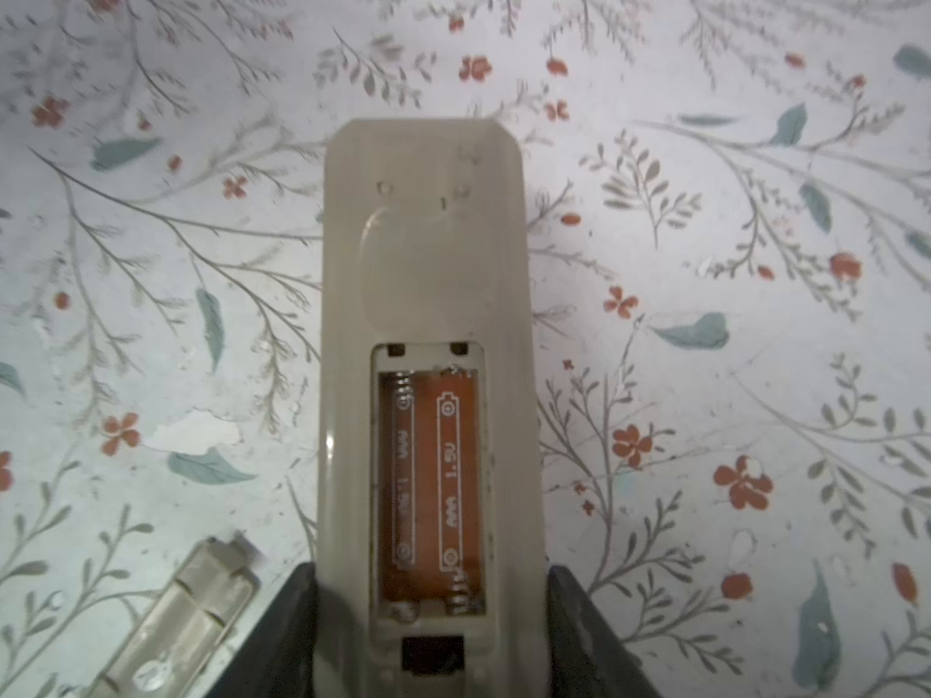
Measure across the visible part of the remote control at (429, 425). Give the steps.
Physical size: about 4.5 cm
Opposite edges: (319, 425), (537, 425)
Size in the image = 537 - 319 = 218 px
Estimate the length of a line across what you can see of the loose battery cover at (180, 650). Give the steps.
Physical size: about 2.3 cm
Opposite edges: (142, 621), (203, 667)
Size in the image = sqrt((203 - 142)^2 + (667 - 621)^2) = 76 px
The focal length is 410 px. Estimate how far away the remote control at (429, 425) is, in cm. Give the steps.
Distance from the camera = focal length * physical size / size in the image = 410 * 4.5 / 218 = 8.5 cm
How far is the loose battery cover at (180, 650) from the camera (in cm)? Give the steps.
Distance from the camera = focal length * physical size / size in the image = 410 * 2.3 / 76 = 12.4 cm
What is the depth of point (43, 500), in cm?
13.9
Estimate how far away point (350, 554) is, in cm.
7.9
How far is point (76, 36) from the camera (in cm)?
21.7
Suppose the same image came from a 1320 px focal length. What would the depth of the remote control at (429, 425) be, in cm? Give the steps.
Distance from the camera = focal length * physical size / size in the image = 1320 * 4.5 / 218 = 27.2 cm
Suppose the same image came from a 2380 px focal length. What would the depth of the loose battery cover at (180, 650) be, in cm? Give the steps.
Distance from the camera = focal length * physical size / size in the image = 2380 * 2.3 / 76 = 72.0 cm
